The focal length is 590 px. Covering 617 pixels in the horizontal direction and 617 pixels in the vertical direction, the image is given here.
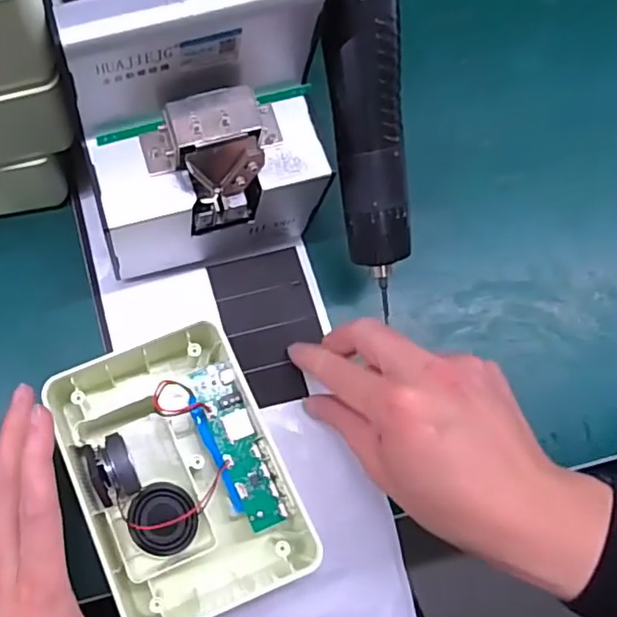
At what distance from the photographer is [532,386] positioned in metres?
0.407

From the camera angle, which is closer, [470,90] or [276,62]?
[276,62]

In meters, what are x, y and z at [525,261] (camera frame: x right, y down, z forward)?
(0.130, -0.028, 0.429)

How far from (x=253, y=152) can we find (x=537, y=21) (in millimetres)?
287

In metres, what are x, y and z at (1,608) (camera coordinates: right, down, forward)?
(-0.139, 0.138, 0.235)

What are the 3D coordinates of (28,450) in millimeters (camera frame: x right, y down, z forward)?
(-131, 67, 248)

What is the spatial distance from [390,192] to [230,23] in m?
0.125

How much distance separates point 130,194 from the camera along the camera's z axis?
298 mm

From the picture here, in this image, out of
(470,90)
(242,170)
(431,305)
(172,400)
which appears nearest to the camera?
(242,170)

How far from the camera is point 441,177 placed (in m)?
0.433

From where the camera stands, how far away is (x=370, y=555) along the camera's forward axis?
1.148 ft

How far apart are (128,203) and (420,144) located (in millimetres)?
218

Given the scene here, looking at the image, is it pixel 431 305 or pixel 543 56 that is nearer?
pixel 431 305

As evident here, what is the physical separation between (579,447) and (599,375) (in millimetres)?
50

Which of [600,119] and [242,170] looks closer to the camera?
[242,170]

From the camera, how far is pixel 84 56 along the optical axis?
0.822ft

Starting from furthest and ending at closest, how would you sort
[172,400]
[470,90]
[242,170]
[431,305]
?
1. [470,90]
2. [431,305]
3. [172,400]
4. [242,170]

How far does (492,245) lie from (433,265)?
4.3 cm

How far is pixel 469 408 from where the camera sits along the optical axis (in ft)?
0.984

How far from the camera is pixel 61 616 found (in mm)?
242

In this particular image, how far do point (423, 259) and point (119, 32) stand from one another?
24.1cm

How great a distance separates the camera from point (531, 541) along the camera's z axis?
290 millimetres

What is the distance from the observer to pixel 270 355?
36.2 cm
